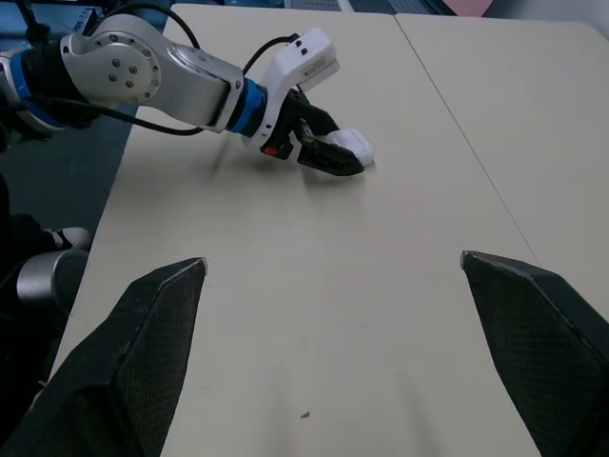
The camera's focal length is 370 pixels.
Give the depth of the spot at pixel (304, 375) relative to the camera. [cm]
About 25.6 centimetres.
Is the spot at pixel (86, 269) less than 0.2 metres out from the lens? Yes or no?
no
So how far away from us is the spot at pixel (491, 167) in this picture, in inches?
Estimated at 16.8 inches.
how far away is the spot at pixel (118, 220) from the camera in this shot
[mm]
It's 324 millimetres away.
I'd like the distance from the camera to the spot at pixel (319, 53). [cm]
30.7 centimetres from the camera.
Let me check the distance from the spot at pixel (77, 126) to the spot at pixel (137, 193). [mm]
About 74 millimetres apart.
